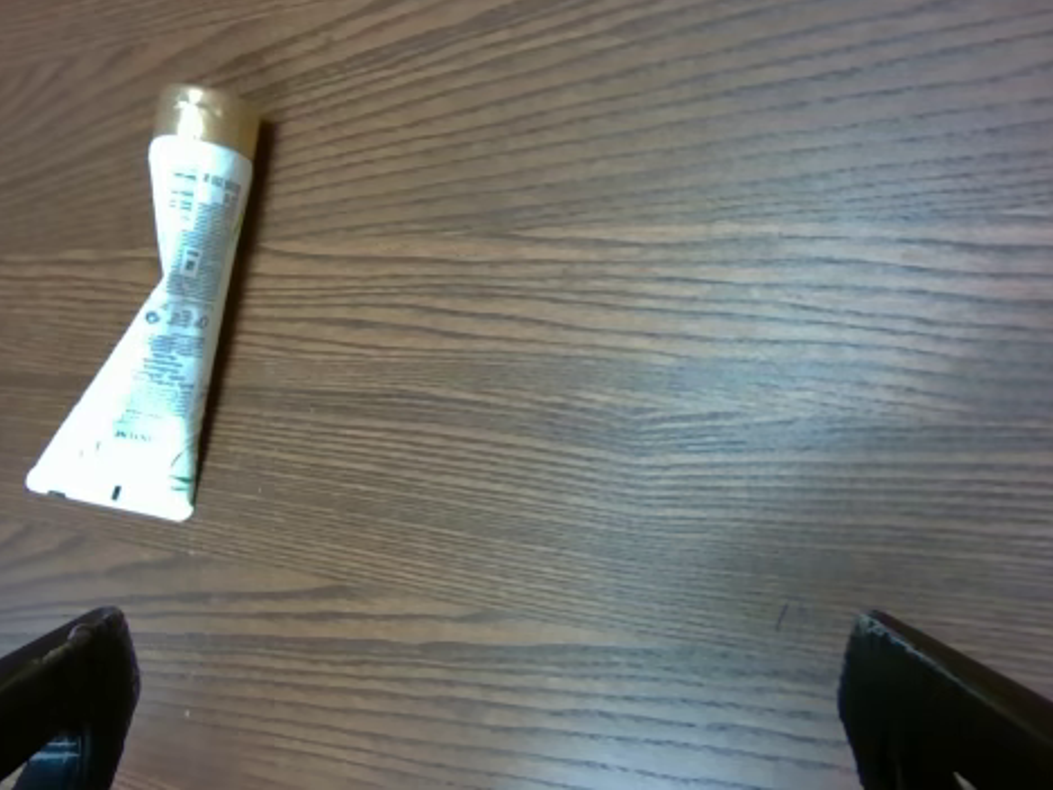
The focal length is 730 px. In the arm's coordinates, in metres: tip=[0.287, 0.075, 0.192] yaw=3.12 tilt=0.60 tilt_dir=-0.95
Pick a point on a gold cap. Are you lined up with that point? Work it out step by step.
Gold cap: at (203, 113)
Spot straight below the gripper: (686, 494)
Error right in the image ≈ -0.210 m
Error up in the image ≈ 0.168 m
Image right, in the arm's axes = (cos(yaw), sin(yaw)) = (cos(3.12), sin(3.12)) = (-1.000, 0.022)
Image up, in the arm's axes = (-sin(yaw), cos(yaw)) = (-0.022, -1.000)
Move = error right × image right + error up × image up = -0.210 × (-1.000, 0.022) + 0.168 × (-0.022, -1.000) = (0.206, -0.173) m
Goal = tip + move = (0.287, 0.075) + (0.206, -0.173) = (0.493, -0.098) m
Distance to move = √(0.206² + (-0.173)²) = 0.269 m
Lined up (within 0.02 m)? 0.269 ≥ 0.02, so no
